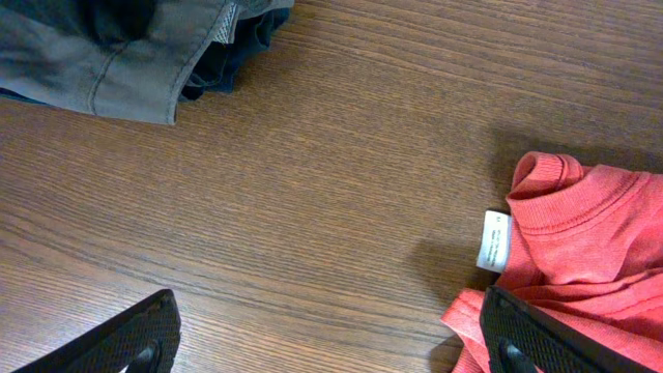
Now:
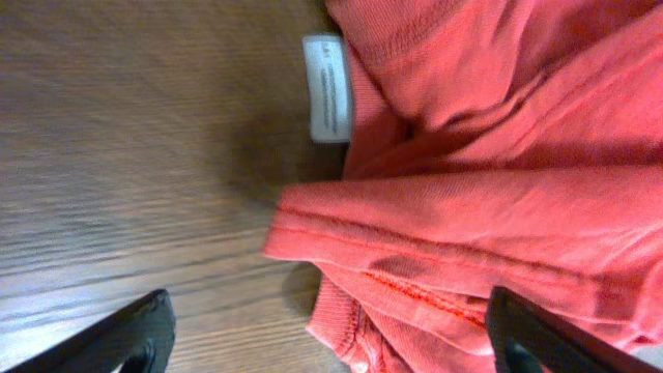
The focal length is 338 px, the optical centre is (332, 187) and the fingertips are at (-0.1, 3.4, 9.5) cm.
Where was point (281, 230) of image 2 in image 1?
[456, 310]
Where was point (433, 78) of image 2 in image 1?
[565, 255]
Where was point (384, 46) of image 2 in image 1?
[537, 230]
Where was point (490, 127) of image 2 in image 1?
[601, 294]
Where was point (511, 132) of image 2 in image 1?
[617, 302]
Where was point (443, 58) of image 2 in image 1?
[574, 246]
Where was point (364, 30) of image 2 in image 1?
[526, 218]
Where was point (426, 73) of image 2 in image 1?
[561, 251]
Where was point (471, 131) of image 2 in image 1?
[586, 292]
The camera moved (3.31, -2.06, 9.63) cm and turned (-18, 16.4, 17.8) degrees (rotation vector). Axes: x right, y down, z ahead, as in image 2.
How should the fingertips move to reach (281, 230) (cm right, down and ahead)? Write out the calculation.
In image 1: (456, 310)
Lens distortion: small
Without the rotation = (456, 310) rotated by (18, -16.4, -17.8) degrees = (364, 171)
Shift in x = 364 - 281 = 83 px
Pixels from centre = 364 - 332 = 32 px
Depth = (focal length * move right - pixels from centre * move ahead) / shift = (338 * 3.31 - 32 * 9.63) / 83 = (1118.78 - 308.16) / 83 = 810.62 / 83 = 9.8 cm
Right of the camera = (x - centre x) * depth / focal length = (281 - 332) * 9.8 / 338 = -1.5 cm
Down from the camera = (y - centre y) * depth / focal length = (230 - 187) * 9.8 / 338 = 1.2 cm
Offset = (right, down, depth) - fingertips = (-1.5, 1.2, 9.8) - (-0.1, 3.4, 9.5) = (-1.4, -2.2, 0.3) cm
Between the fingers? maybe
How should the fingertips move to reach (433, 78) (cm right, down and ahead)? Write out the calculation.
In image 1: (565, 255)
Lens distortion: small, but the point shifts too little to triangulate reliably
Depth by eye ≈ 10.9 cm
Right of the camera = (x - centre x) * depth / focal length = (433 - 332) * 10.9 / 338 = 3.3 cm
Down from the camera = (y - centre y) * depth / focal length = (78 - 187) * 10.9 / 338 = -3.5 cm
Offset = (right, down, depth) - fingertips = (3.3, -3.5, 10.9) - (-0.1, 3.4, 9.5) = (3.4, -6.9, 1.4) cm
Between the fingers? no
